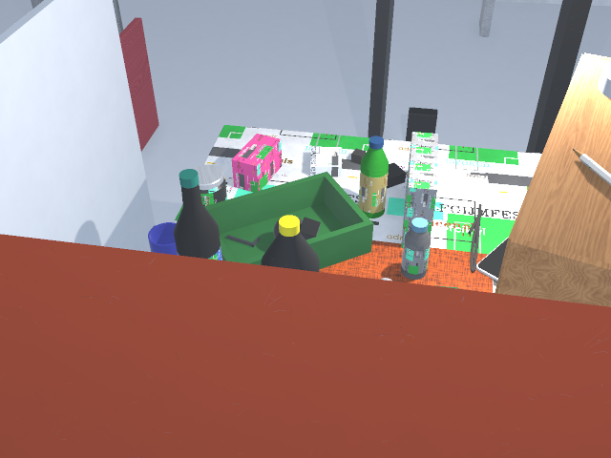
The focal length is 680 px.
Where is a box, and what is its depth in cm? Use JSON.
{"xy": [257, 162], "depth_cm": 149.9}
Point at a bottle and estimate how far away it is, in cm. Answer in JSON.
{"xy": [416, 250], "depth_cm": 126.9}
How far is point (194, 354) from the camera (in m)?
0.61
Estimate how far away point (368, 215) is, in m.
1.46
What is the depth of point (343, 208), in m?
1.41
